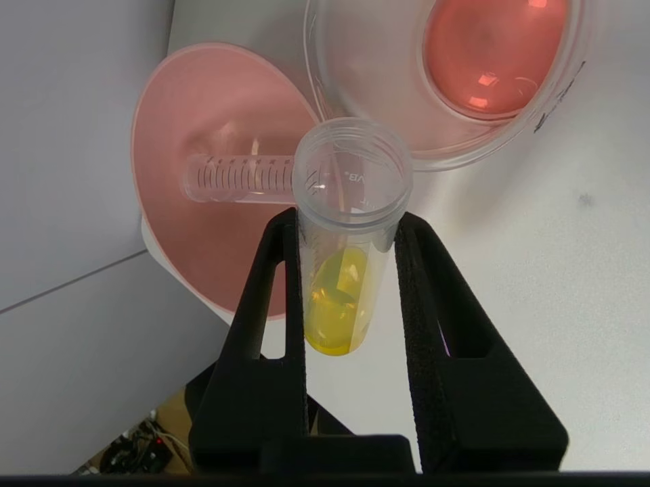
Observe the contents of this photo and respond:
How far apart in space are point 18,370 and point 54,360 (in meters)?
0.037

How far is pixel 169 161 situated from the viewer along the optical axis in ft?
0.915

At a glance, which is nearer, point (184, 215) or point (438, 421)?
point (438, 421)

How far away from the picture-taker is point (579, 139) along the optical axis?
0.667 feet

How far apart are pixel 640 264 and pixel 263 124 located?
0.215 m

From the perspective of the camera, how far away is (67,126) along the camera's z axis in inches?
11.35

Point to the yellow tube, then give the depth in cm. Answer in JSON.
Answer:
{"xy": [344, 250], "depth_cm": 12.0}

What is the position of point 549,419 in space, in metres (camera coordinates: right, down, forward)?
(0.035, 0.027, 0.068)

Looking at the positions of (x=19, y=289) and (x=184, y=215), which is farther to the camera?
(x=19, y=289)

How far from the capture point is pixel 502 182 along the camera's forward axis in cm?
22.8

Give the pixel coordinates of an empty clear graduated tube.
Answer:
[239,178]

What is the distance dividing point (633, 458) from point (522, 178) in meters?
0.166

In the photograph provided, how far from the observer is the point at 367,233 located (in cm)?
11.5

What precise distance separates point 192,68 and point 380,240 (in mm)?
164

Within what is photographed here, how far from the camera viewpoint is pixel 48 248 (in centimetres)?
33.4

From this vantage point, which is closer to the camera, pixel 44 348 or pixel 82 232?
pixel 82 232

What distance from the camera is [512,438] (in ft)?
0.215

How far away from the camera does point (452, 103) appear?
0.741 feet

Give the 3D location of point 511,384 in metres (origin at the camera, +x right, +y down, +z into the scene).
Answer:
(0.031, 0.024, 0.074)
